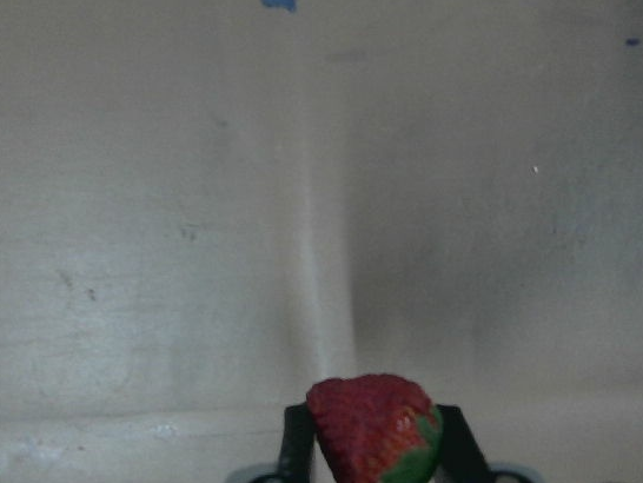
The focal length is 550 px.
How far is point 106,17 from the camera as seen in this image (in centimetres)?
16.6

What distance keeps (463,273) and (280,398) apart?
0.076 meters

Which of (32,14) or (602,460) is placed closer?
(32,14)

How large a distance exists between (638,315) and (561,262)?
34 millimetres

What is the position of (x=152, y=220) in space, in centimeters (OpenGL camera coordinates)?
(-5.5, 0.7, -17.8)

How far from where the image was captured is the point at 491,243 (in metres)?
0.180

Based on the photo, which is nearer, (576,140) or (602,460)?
(576,140)

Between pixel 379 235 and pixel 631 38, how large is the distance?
0.099m

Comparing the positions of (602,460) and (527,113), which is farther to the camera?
(602,460)

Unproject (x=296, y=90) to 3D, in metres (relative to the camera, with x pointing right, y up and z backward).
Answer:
(-0.008, 0.047, -0.170)

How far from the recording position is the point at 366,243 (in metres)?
0.180

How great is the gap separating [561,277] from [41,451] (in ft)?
0.624

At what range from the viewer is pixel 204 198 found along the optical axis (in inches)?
6.97

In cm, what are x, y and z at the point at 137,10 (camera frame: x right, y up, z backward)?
(-5.5, 6.9, -16.6)

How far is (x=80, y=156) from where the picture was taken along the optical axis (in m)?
0.174

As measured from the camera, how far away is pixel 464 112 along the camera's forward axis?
0.564ft

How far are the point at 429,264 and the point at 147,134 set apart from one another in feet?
0.326

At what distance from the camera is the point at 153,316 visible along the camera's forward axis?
0.185 meters

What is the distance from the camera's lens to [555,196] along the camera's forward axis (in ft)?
0.581

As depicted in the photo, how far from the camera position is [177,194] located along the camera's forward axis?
17.7 centimetres

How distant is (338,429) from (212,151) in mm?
93
